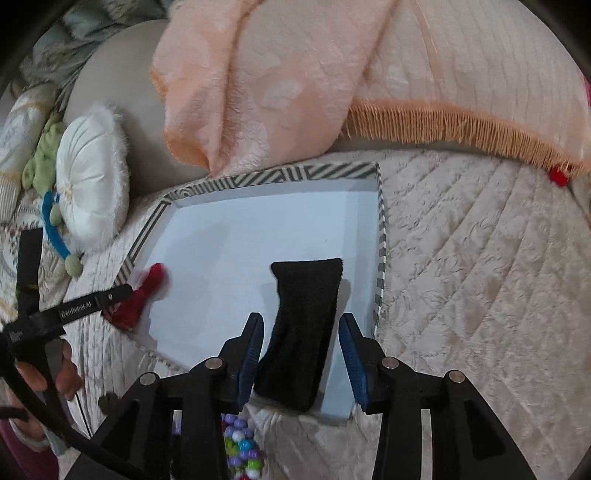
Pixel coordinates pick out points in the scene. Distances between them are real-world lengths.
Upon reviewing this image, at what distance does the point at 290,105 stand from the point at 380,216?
0.194m

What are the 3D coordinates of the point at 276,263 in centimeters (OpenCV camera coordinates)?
(-1.6, 0.1, 17.6)

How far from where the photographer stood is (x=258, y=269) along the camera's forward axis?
0.726ft

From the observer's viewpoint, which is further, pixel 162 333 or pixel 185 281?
pixel 185 281

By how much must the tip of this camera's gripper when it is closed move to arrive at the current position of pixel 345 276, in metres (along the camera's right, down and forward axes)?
(0.040, -0.025, 0.060)

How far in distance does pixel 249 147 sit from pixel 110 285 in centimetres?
35.3

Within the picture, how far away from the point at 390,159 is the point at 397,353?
0.777 ft

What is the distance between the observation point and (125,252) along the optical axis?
14.06 inches

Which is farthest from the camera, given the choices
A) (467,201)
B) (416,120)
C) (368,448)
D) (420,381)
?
(416,120)

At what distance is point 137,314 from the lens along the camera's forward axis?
221 mm

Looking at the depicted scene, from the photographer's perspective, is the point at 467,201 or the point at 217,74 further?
the point at 217,74

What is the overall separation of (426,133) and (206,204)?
326mm

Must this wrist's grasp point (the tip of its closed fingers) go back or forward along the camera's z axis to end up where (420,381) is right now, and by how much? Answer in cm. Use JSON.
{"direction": "back", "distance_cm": 6.2}

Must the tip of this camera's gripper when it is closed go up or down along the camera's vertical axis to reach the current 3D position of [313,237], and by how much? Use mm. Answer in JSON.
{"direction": "up", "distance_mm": 61}

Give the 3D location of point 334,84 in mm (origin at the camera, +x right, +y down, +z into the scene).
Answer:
(42, -203, 199)

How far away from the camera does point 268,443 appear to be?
13.1 cm

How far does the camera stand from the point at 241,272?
22.6cm

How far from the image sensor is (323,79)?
199 millimetres

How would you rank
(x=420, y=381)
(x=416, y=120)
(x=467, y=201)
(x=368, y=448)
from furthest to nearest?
1. (x=416, y=120)
2. (x=467, y=201)
3. (x=368, y=448)
4. (x=420, y=381)

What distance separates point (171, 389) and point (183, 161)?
390 millimetres

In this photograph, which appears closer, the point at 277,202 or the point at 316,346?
the point at 316,346

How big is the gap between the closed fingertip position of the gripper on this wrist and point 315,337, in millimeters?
15

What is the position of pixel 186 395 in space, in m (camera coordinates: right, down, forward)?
(-0.034, 0.041, 0.056)

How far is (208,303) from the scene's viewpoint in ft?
0.714

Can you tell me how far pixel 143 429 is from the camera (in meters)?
0.038

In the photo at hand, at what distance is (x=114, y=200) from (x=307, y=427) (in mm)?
514

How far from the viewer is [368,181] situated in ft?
0.738
